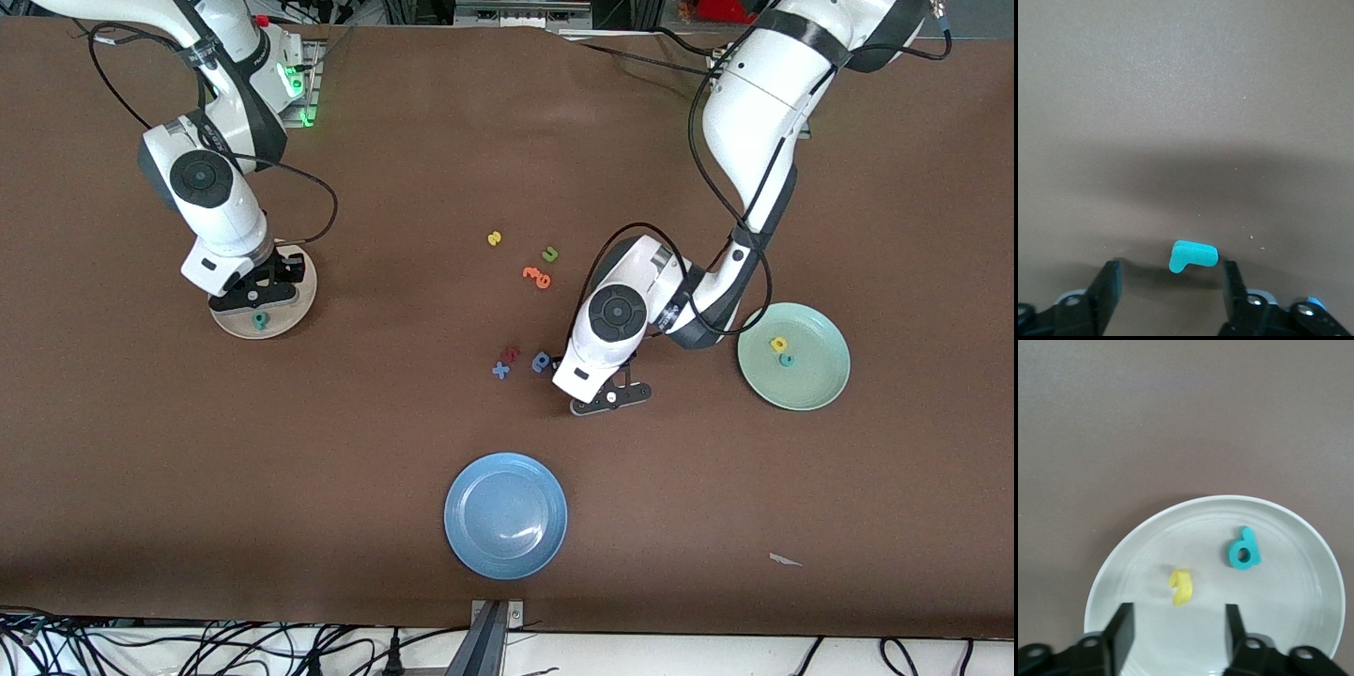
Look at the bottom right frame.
How far ahead of your fingertips is the teal looped letter seen at (1243, 550), counting only the way the gripper faces?
Something like 60 mm.
How far ahead of your fingertips is the yellow curved letter seen at (1181, 588), counting only the way the gripper faces?
Something like 51 mm.
In this picture, the teal looped letter seen at (1243, 550) is left of the gripper or right?
Should be right.
